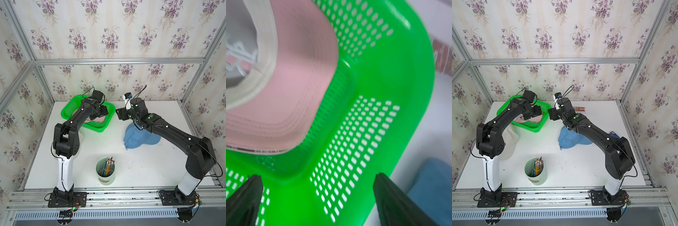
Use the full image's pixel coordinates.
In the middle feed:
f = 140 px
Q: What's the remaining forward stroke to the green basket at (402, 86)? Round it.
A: 8 centimeters.
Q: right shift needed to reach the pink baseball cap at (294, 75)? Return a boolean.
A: False
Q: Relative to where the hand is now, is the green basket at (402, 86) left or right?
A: Right.
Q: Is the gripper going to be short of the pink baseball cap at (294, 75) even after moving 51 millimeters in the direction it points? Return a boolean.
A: True
